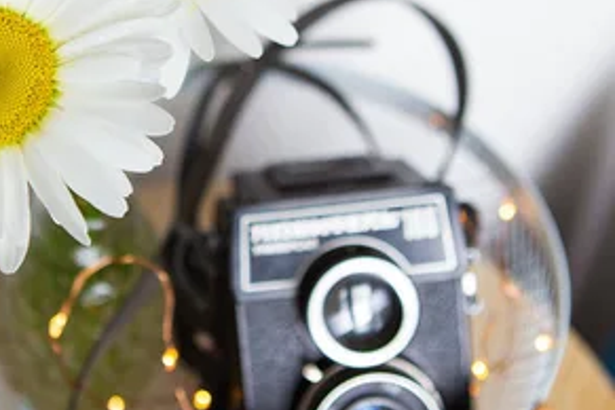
Q: Determine whether the vintage twin-lens reflex camera is positioned farther from the camera than point (142,83).
A: Yes.
Q: Please tell me the depth of the string of fairy lights as seen from the camera. I need it in centimetres.
A: 49.4
Q: Report the point-to-point distance between point (430,220) and the bouquet of daisies at (45,15). I need it in centimetres.
A: 15.3
Q: When you look at this photo, can you tell me which of the two, point (444,296) or the bouquet of daisies, is positioned farther away from the camera that took it?
A: point (444,296)
Q: the depth at point (430,220), in centimetres?
A: 47.7
Q: Let me check the distance from the vintage twin-lens reflex camera at (343,341) to the string of fairy lights at (203,396). I need it in centimetres.
A: 5.4
Q: Depth reading at point (263,225), in centimetres?
A: 47.0
